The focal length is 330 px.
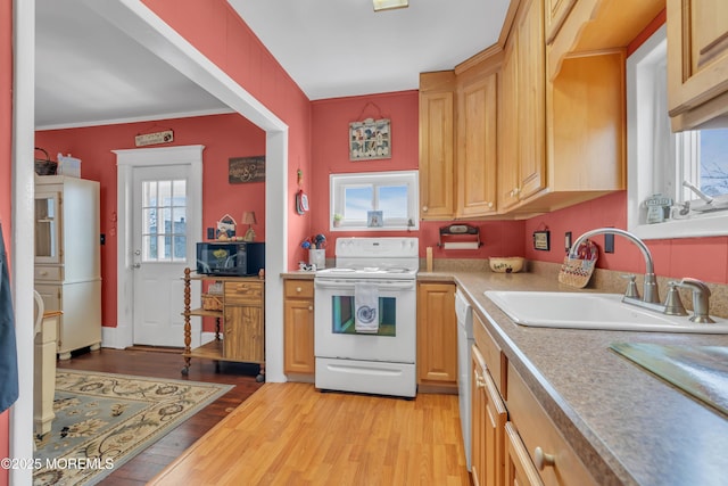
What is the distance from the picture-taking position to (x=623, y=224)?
4.75 ft

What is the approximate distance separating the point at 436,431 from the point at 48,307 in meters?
3.82

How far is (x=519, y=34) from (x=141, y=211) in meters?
3.89

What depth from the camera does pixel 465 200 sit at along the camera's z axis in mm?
2600

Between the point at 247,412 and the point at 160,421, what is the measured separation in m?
0.53

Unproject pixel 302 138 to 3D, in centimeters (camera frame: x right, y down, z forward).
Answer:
(-58, -98, 305)

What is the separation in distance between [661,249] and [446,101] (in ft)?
6.35

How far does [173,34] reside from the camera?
1.46 meters

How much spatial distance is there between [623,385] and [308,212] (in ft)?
9.57

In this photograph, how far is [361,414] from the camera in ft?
7.19

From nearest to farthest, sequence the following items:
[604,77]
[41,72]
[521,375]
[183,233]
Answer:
[521,375]
[604,77]
[41,72]
[183,233]

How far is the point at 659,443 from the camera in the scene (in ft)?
1.24

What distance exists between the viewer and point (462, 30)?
2.19 m

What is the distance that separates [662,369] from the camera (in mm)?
582

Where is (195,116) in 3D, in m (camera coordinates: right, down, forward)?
(-1.79, -1.34, 3.48)

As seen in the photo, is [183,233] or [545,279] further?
[183,233]

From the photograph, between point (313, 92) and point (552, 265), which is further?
point (313, 92)

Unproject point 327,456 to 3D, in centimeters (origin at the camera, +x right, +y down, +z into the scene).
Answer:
(-20, 114, 175)

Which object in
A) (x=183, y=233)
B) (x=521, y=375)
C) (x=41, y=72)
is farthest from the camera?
(x=183, y=233)

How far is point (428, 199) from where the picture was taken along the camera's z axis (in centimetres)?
275

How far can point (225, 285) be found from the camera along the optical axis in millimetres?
2793

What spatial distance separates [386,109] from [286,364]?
97.0 inches
